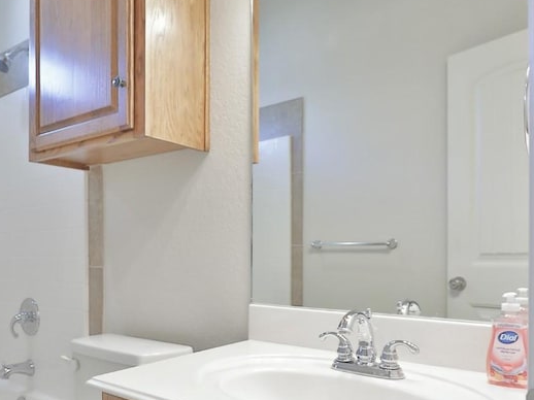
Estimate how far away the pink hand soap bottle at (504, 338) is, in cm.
87.4
